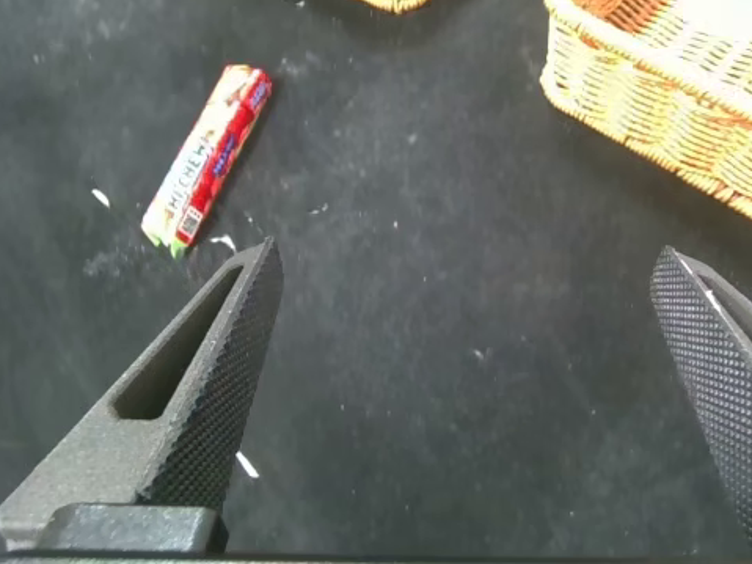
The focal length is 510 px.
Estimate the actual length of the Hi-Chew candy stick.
13.1 centimeters
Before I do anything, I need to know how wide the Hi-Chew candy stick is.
3.1 centimeters
